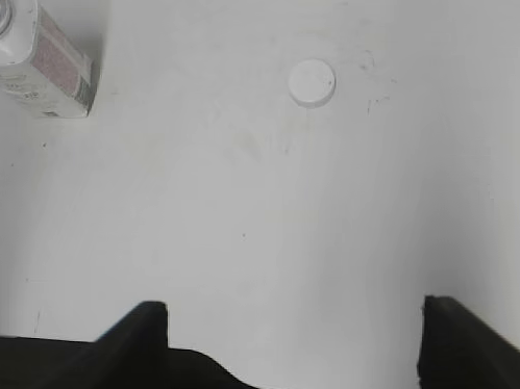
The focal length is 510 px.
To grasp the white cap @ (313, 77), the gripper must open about 3.8 centimetres.
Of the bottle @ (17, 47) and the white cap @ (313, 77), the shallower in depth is the bottle.
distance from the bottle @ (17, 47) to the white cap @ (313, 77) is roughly 21.9 centimetres
